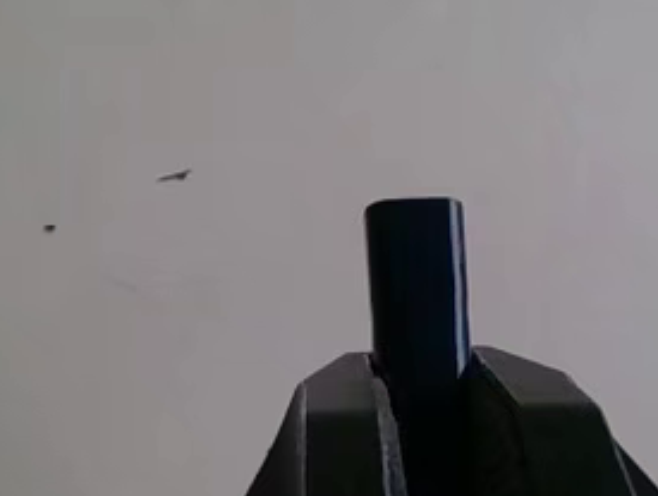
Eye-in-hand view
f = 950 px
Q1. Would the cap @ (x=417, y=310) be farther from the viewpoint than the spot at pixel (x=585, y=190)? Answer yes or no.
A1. No.

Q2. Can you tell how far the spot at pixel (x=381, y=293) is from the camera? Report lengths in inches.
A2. Looks like 3.8 in.

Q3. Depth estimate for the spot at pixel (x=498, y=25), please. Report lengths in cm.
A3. 22.6 cm.

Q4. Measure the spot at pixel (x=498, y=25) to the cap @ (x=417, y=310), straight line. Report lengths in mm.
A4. 146 mm or so.

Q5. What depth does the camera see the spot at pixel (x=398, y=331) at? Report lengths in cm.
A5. About 9.5 cm from the camera.

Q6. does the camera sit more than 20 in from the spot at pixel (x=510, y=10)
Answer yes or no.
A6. No.

